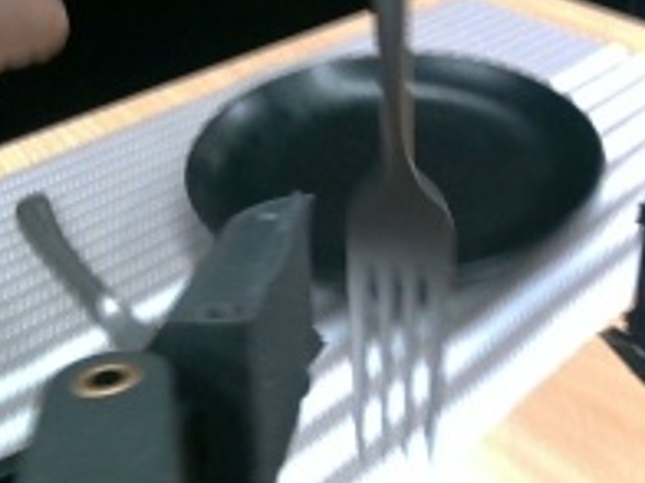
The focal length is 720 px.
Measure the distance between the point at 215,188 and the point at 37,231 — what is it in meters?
0.09

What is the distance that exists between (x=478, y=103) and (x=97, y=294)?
232mm

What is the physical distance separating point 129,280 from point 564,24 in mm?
370

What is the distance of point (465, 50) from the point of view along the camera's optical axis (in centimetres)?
50.0

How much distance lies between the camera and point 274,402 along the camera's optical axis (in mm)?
81

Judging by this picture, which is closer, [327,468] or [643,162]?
[327,468]

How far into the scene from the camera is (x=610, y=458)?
0.24m

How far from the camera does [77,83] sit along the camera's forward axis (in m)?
1.11

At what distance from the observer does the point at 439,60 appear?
430mm

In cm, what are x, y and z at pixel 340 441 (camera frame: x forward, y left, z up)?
(26.4, -0.8, -7.3)

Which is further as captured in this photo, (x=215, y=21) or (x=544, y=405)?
(x=215, y=21)

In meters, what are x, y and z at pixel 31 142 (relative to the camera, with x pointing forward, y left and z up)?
(0.453, 0.173, 0.060)

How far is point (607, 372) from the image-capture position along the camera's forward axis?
272mm

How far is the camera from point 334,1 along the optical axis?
52.76 inches

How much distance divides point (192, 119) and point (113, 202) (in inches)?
3.42

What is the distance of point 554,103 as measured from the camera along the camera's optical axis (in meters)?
0.38

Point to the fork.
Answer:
(393, 208)

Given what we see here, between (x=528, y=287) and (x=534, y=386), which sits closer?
(x=534, y=386)
